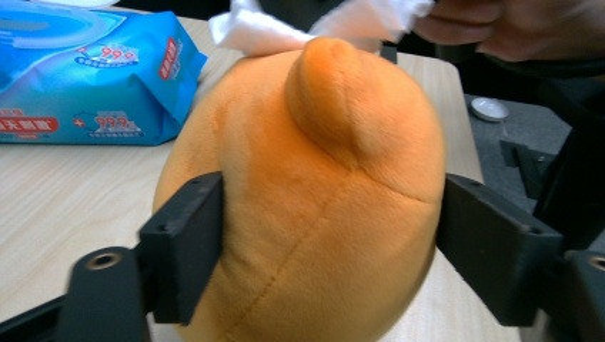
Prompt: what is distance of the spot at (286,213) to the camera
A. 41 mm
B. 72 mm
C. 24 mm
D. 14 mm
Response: B.

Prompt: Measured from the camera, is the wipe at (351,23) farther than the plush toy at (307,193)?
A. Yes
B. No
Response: A.

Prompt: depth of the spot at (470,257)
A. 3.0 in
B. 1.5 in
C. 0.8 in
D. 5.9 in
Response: A.

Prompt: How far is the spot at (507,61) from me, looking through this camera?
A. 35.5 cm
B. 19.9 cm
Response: B.

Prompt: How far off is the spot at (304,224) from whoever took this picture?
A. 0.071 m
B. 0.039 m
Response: A.

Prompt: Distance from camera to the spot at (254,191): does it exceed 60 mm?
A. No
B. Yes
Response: B.

